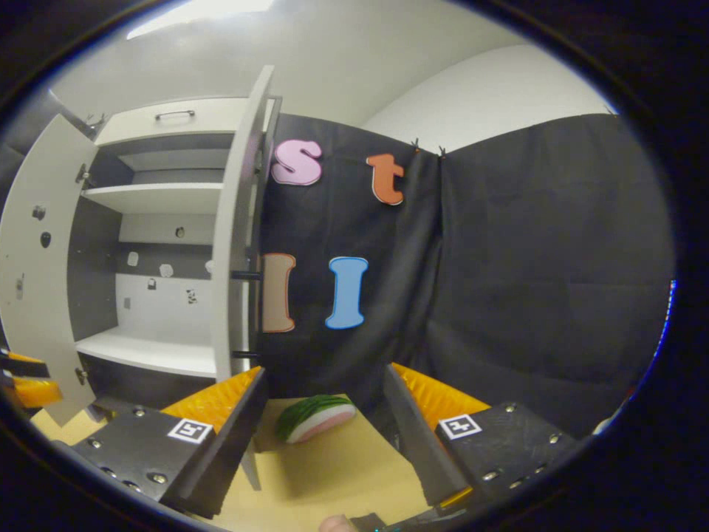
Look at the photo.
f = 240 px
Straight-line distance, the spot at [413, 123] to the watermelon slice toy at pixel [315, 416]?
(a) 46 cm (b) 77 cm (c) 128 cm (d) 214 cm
(d)
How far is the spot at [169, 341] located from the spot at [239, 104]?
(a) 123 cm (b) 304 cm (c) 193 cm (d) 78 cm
(d)
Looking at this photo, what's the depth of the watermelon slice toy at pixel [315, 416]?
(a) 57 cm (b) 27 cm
(a)
